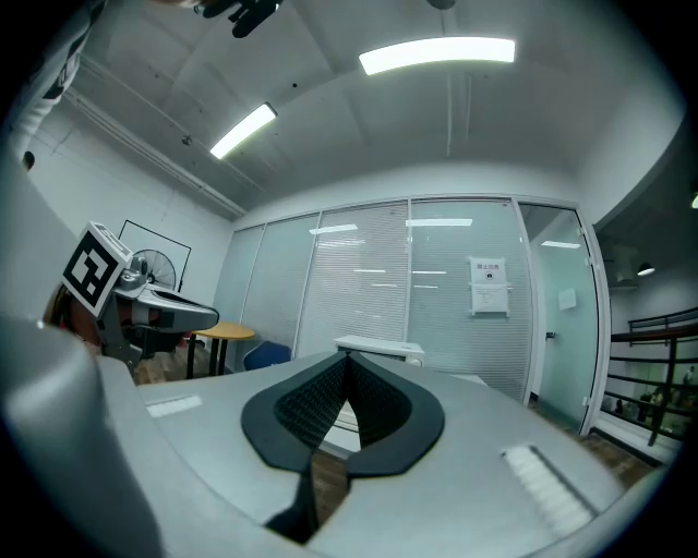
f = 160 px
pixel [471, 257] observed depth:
118.2 centimeters
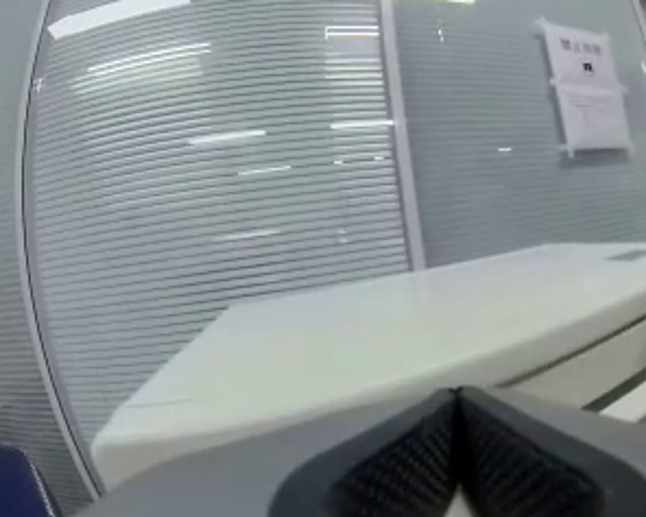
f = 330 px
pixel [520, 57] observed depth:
74.4 centimeters
